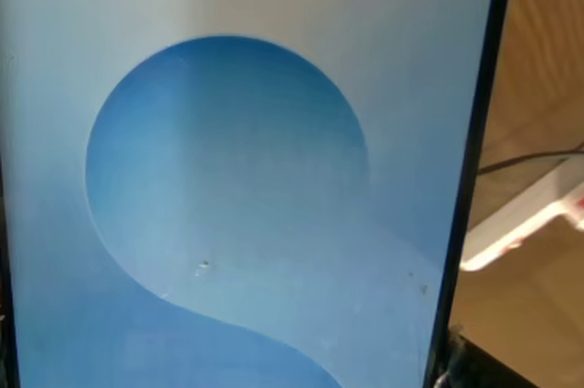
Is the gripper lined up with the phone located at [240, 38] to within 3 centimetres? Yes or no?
No
